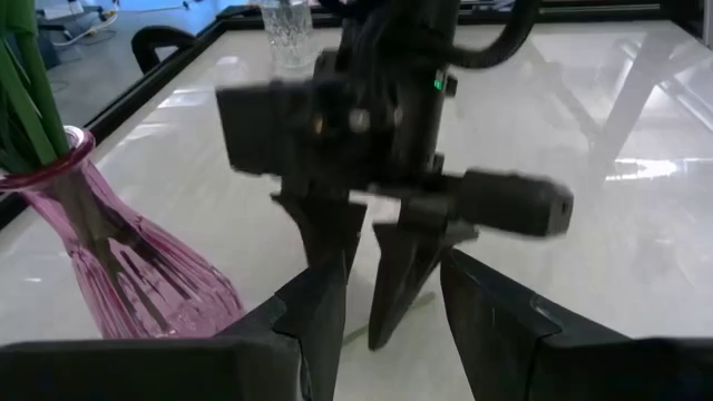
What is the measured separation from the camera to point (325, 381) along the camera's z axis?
78 mm

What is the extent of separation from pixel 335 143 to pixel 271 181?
21.4 cm

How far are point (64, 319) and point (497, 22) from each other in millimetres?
649

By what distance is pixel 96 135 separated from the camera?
398mm

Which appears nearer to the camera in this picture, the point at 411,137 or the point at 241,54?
the point at 411,137

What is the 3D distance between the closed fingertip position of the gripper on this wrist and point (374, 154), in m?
0.056

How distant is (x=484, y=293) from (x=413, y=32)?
11.3 centimetres

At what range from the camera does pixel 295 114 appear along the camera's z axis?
0.125m

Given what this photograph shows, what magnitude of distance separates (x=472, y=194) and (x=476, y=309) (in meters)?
0.061

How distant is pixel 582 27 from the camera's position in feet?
1.796

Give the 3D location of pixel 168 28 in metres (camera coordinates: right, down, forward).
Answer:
(-0.287, -0.265, 0.538)

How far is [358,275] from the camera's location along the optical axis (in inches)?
9.88

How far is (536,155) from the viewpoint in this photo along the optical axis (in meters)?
0.332

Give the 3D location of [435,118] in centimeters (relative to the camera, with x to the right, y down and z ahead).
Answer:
(3.4, -3.9, 16.3)

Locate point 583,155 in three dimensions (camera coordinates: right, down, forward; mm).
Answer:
(205, -45, 329)

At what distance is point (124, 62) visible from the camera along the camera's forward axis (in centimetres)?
265.6

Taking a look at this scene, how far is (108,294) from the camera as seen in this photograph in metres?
0.154

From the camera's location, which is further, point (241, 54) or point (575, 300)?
point (241, 54)

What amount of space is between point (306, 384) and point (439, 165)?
0.449 feet

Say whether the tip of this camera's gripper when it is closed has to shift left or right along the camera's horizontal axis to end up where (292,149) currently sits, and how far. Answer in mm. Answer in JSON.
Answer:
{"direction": "left", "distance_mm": 34}

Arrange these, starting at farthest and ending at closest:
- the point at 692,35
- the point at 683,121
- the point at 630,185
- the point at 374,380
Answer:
the point at 692,35
the point at 683,121
the point at 630,185
the point at 374,380

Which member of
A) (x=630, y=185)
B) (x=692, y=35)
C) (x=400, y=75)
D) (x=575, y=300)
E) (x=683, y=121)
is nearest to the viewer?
(x=400, y=75)

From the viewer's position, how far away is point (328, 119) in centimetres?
12.4

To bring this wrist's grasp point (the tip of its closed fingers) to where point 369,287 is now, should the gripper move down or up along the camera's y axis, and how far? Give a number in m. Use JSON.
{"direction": "down", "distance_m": 0.037}

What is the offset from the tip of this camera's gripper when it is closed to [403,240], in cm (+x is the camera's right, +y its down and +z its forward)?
(1.0, -0.3, 5.2)

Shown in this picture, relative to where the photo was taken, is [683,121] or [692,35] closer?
[683,121]

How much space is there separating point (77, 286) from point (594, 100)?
1.685 feet
